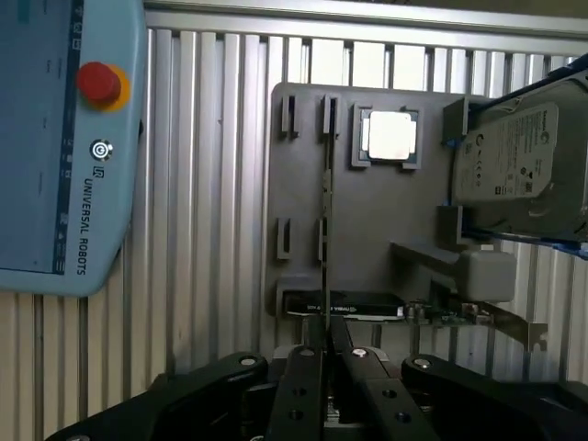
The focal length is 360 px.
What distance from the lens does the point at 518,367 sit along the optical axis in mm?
368

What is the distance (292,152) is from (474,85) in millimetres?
192

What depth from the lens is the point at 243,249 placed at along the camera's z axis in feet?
1.118

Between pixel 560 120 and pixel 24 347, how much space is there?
1.517 ft

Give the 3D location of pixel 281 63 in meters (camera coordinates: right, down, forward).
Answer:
(-0.011, -0.151, 0.338)

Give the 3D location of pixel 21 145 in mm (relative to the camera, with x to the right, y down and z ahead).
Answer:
(-220, -64, 290)

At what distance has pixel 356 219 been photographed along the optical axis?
340 millimetres

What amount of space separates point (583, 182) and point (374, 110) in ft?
0.590

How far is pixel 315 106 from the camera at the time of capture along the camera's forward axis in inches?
13.08

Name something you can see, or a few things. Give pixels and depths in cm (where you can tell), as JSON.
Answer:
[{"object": "ram", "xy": [327, 216]}, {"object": "gray holder", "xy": [367, 230], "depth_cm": 34.1}, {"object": "pendant", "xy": [64, 138], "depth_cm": 29.0}]

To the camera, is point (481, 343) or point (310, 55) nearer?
point (310, 55)

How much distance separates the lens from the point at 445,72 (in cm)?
34.8

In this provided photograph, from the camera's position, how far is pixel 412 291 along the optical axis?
348 millimetres

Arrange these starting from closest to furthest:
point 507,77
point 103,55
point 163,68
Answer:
point 103,55 < point 163,68 < point 507,77

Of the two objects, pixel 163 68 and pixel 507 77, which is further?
pixel 507 77

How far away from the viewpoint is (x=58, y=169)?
0.957 feet

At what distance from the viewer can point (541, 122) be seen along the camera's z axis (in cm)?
23.2

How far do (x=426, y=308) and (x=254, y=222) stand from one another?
0.167 metres
